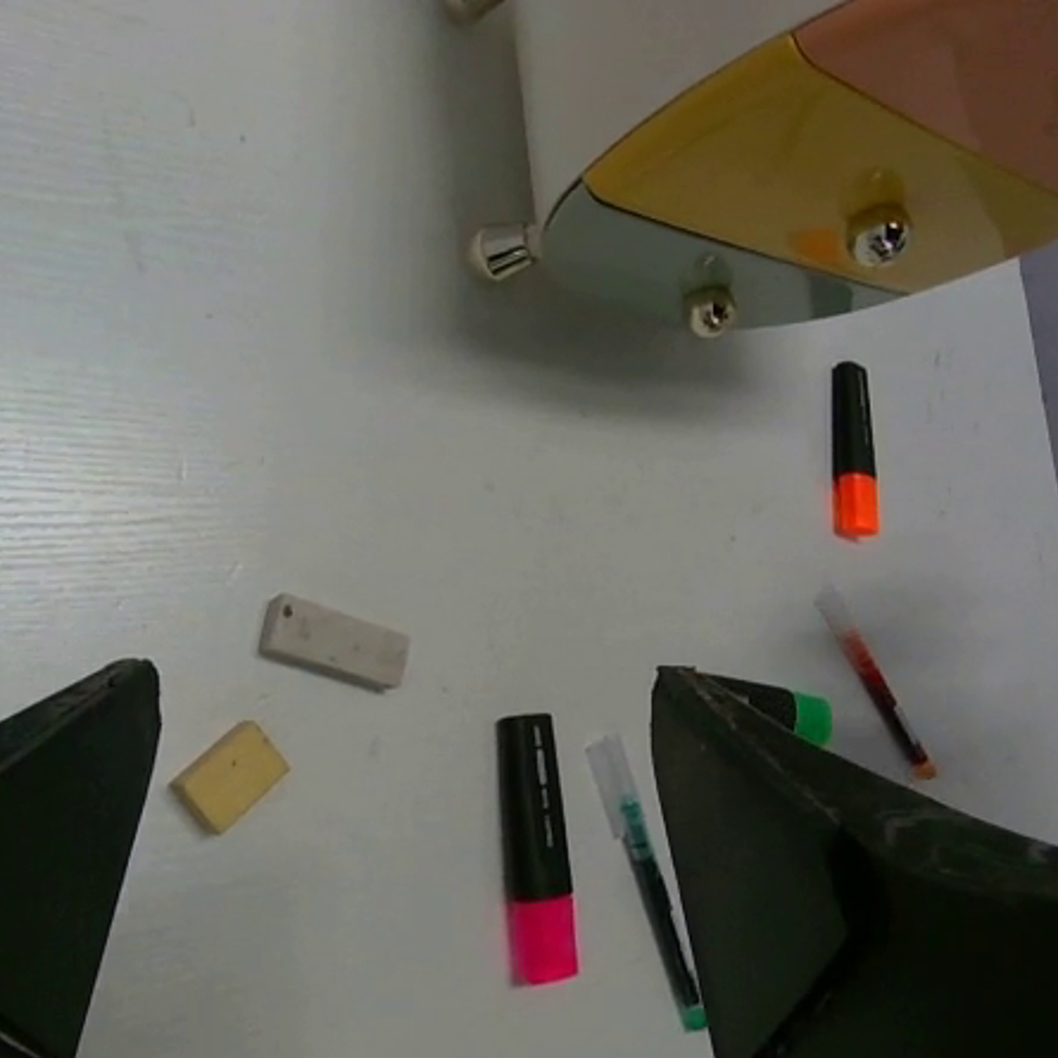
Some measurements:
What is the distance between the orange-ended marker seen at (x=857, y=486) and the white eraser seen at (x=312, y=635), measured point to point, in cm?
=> approx. 36.3 cm
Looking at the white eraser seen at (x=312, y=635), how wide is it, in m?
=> approx. 0.021 m
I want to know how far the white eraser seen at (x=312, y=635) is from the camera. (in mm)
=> approx. 331 mm
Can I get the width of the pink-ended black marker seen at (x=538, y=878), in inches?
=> approx. 1.0 in
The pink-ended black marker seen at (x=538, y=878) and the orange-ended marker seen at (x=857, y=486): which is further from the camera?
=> the orange-ended marker
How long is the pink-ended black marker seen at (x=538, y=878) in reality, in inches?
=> approx. 4.1 in
